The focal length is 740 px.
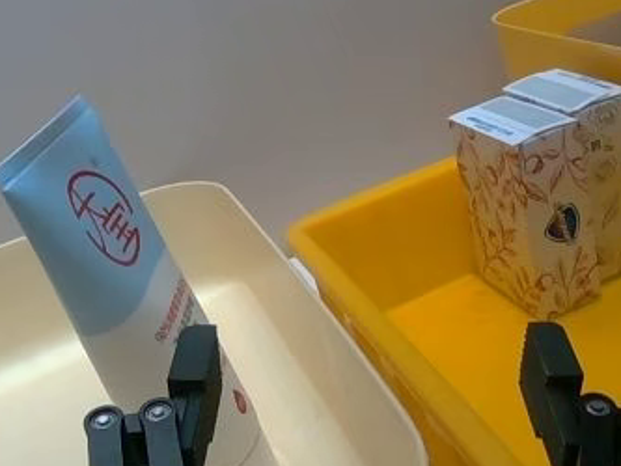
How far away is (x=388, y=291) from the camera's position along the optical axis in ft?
1.342

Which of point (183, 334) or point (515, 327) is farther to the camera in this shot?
point (515, 327)

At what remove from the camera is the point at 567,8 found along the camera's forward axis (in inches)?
19.62

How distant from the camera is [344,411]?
12.19 inches

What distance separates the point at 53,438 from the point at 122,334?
0.587 feet

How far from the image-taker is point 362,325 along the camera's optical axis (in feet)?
0.943

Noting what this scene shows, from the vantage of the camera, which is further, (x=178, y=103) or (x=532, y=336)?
(x=178, y=103)

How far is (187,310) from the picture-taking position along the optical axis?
0.291m

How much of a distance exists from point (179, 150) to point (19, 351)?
0.527 ft

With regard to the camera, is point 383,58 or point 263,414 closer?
point 263,414

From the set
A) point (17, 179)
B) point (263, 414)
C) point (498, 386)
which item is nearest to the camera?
point (17, 179)

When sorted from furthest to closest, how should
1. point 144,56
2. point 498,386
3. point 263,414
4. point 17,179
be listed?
point 144,56 > point 263,414 > point 498,386 > point 17,179

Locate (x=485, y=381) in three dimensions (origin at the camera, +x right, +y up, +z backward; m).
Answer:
(0.082, -0.069, -0.342)

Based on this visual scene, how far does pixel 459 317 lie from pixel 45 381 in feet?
0.828

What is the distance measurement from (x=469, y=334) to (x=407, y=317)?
40 mm

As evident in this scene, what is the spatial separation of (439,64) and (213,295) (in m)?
0.221

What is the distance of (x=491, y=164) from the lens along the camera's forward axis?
1.131ft

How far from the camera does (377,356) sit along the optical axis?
0.285 metres

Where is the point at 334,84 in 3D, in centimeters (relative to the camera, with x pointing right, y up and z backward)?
(1.7, 9.9, -48.8)

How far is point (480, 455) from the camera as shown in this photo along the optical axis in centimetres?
21.0

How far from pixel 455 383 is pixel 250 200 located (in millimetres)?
208

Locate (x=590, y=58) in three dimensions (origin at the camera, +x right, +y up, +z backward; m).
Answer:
(0.146, 0.091, -0.373)

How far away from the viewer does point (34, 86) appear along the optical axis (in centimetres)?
43.3
